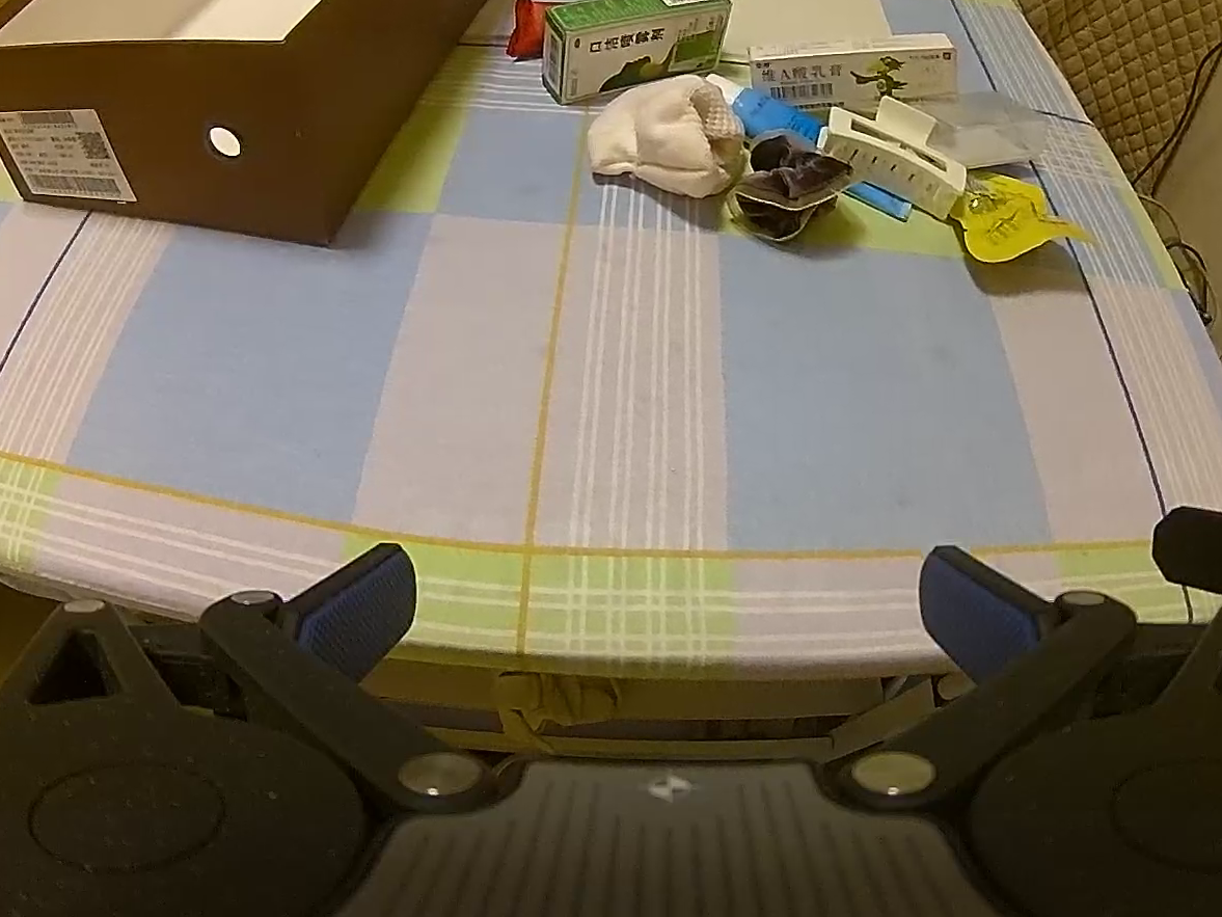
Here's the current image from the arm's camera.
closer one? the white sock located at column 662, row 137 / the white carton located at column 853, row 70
the white sock
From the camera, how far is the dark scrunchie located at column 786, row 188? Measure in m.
approximately 0.369 meters
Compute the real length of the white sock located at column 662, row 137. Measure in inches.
approximately 3.3 inches
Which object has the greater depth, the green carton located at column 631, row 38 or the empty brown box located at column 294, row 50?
the green carton
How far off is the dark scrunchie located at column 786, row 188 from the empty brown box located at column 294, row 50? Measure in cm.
approximately 23.5 centimeters
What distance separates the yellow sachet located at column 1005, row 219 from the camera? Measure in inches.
approximately 15.8 inches
